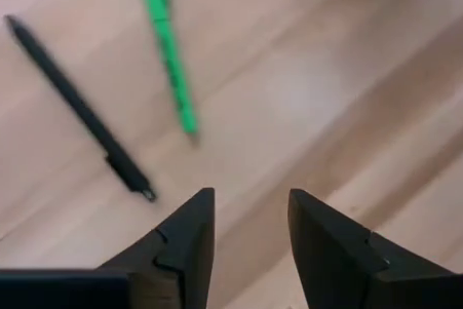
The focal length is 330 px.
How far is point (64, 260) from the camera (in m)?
0.219
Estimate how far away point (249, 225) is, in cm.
23.6
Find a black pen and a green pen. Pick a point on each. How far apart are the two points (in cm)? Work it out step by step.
Black pen: pixel (118, 159), depth ≈ 21.6 cm
Green pen: pixel (180, 89), depth ≈ 21.6 cm
Gap in the image plane ≈ 6.0 cm
Depth gap = 21.6 − 21.6 = 0.0 cm
Straight-line distance = √(gap in the image plane² + depth gap²) = √(6.0² + 0.0²) = 6.0 cm
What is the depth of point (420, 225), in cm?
25.6
